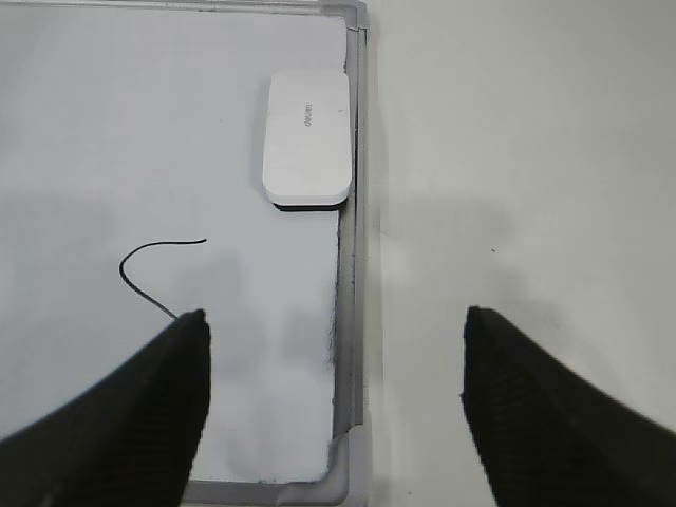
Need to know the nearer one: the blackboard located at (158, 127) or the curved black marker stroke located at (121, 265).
the curved black marker stroke
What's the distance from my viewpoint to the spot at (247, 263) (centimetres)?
33.9 cm
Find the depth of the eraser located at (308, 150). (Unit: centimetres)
35.9 cm
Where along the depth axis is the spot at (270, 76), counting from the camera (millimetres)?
448 mm
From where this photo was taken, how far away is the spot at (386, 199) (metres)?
0.381 m
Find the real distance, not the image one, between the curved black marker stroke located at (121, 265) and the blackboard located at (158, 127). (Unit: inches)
5.0 in
